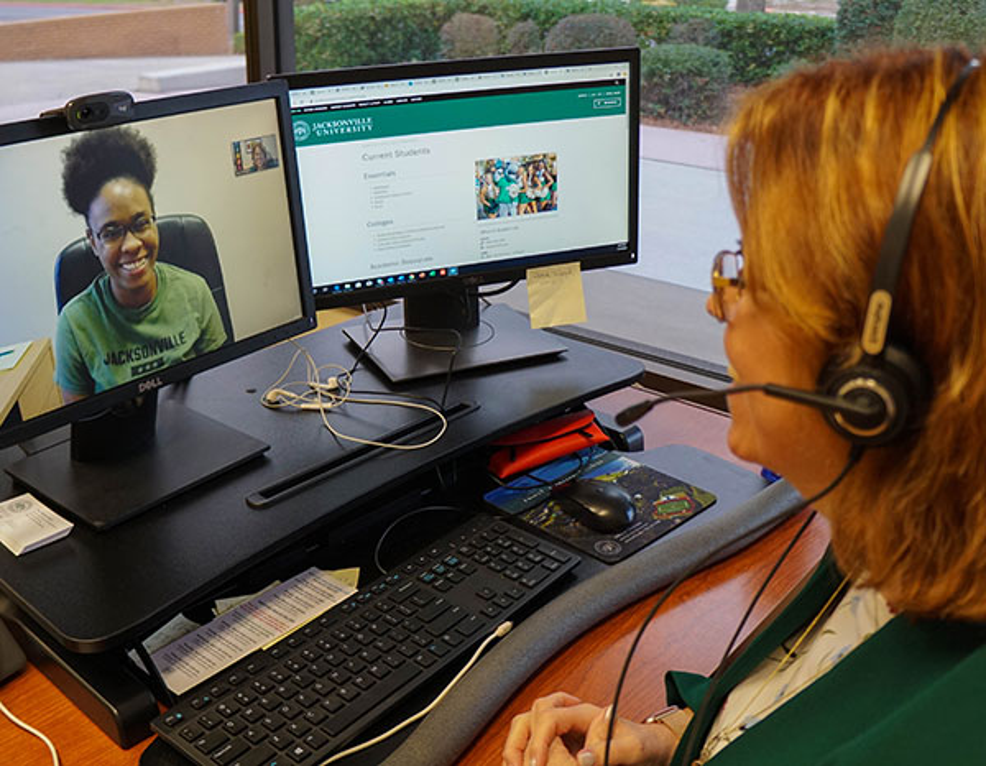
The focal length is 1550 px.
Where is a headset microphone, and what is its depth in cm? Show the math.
Position in the image: (815, 400)
Edge pixels: (622, 410), (881, 403)
Size in the image = sqrt((881 - 622)^2 + (410 - 403)^2) = 259 px
True size ≈ 11.8 cm
Depth = focal length * true size / size in the image = 1550 * 11.8 / 259 = 70.6 cm
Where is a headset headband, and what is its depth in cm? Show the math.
Position in the image: (903, 227)
Edge pixels: (863, 349), (972, 59)
Size in the image = sqrt((972 - 863)^2 + (349 - 59)^2) = 310 px
True size ≈ 13.5 cm
Depth = focal length * true size / size in the image = 1550 * 13.5 / 310 = 67.5 cm
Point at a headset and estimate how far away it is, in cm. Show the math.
Position in the image: (881, 354)
Edge pixels: (861, 446), (973, 58)
Size in the image = sqrt((973 - 861)^2 + (446 - 58)^2) = 404 px
True size ≈ 18.2 cm
Depth = focal length * true size / size in the image = 1550 * 18.2 / 404 = 69.8 cm
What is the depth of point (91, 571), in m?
0.969
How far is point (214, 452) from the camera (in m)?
1.084
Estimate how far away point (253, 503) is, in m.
1.037
